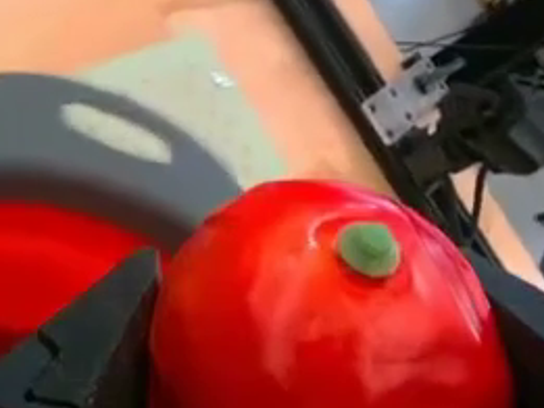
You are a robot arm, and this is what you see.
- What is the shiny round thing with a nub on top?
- A red fruit, like a toy tomato
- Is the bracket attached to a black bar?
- Yes, it is.
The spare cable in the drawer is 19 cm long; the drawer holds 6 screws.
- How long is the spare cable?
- 19 cm
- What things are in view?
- A shiny red tomato-like fruit between dark gripper fingers, a grey-rimmed red object, a pale green sheet on a tan surface, and a black bar with a metal bracket.
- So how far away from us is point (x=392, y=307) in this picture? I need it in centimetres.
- 7.8 cm.
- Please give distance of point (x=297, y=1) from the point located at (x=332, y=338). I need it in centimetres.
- 64.7 cm.
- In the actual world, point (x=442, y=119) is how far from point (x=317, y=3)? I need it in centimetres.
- 18.1 cm.
